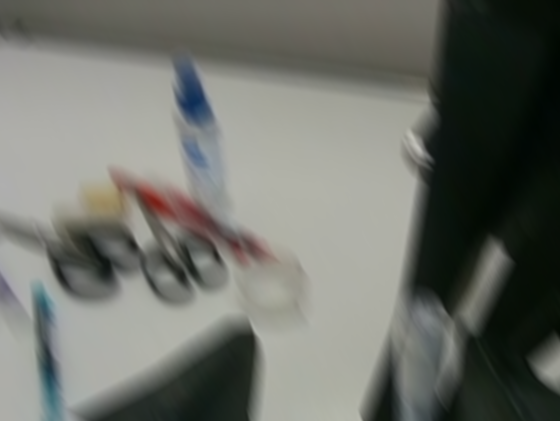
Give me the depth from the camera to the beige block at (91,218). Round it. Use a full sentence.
The beige block at (91,218) sits 57 cm from the camera.
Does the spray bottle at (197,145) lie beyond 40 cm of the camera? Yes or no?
Yes.
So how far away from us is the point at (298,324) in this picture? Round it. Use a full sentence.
The distance between the camera and the point at (298,324) comes out to 49 cm.
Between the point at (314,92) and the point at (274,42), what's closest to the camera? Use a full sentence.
Of the point at (314,92) and the point at (274,42), the shallower in depth is the point at (314,92).
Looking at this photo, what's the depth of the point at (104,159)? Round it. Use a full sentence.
In this image, the depth of the point at (104,159) is roughly 64 cm.
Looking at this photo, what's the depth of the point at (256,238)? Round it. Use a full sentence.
The estimated depth of the point at (256,238) from the camera is 56 cm.
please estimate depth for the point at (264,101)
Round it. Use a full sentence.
The range from the camera to the point at (264,101) is 71 cm.
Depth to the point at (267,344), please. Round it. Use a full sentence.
The estimated depth of the point at (267,344) from the camera is 48 cm.
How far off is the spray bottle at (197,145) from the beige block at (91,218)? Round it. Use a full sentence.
The estimated distance from the spray bottle at (197,145) to the beige block at (91,218) is 11 cm.
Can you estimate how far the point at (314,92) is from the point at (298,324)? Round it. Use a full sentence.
Measured in 3D, the distance from the point at (298,324) to the point at (314,92) is 31 cm.
